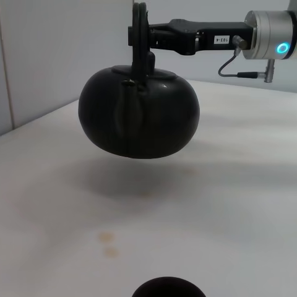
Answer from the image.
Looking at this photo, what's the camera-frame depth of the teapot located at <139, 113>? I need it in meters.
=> 0.352
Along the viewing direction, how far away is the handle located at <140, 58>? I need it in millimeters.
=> 348
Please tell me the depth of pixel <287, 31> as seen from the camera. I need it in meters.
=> 0.402
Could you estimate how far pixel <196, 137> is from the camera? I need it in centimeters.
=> 56.1
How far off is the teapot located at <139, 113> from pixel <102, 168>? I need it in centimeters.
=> 13.8
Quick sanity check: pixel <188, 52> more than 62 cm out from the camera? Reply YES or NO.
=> NO.
